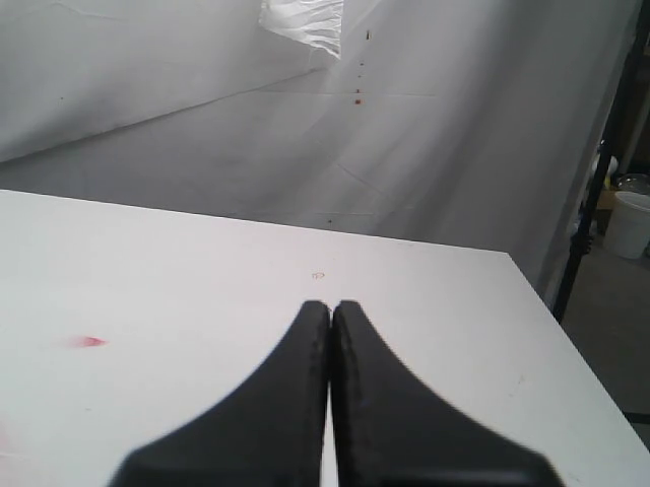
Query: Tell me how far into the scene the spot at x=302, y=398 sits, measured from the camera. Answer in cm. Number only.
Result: 7.3
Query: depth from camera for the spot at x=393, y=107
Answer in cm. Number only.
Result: 93.4
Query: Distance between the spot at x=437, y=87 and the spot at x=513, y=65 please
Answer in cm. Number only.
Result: 14.0
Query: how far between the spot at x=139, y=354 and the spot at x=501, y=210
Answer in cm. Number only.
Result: 80.3
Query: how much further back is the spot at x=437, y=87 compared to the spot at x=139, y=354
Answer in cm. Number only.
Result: 49.5
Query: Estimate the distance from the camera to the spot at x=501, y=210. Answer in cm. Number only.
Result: 102.6
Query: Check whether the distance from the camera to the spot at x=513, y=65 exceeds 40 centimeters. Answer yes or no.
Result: Yes.
